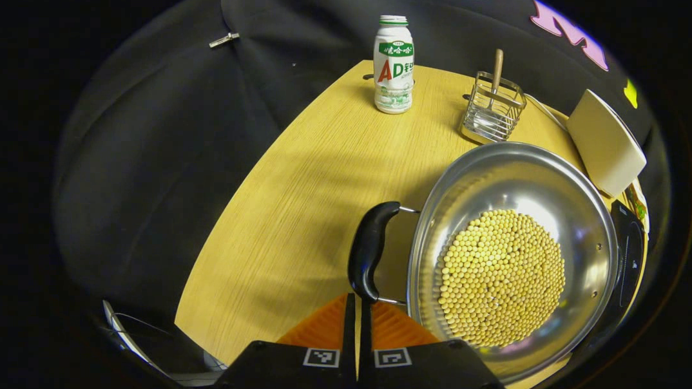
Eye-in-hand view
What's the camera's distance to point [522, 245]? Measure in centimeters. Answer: 16 centimeters
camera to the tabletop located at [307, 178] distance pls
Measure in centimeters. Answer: 24 centimeters
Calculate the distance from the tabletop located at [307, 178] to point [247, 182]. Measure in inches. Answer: 3 inches
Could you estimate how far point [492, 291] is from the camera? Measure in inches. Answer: 6 inches
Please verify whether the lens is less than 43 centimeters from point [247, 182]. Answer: yep
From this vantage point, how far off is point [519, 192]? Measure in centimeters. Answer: 18 centimeters
